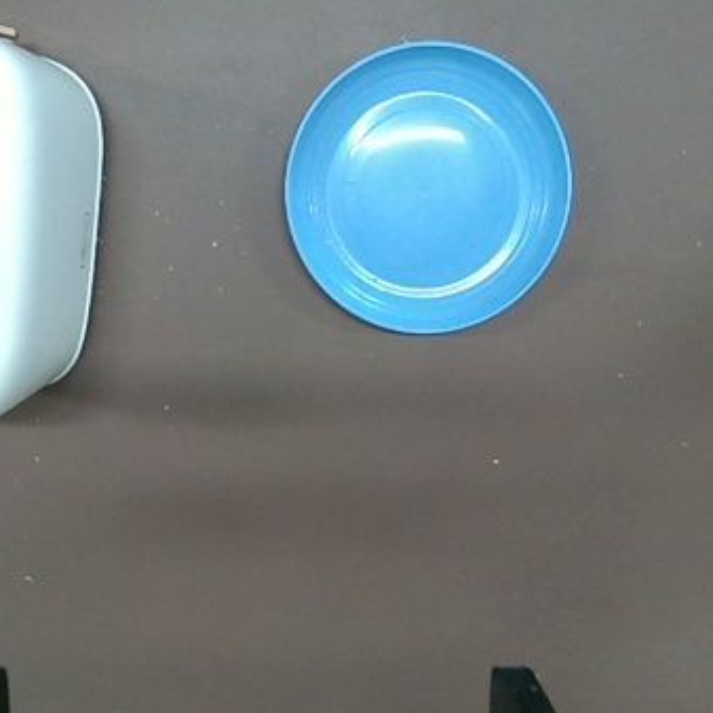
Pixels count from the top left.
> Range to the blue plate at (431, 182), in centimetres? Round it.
I'd say 58 cm.
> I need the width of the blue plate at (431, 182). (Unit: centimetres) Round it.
Somewhere near 20 cm.
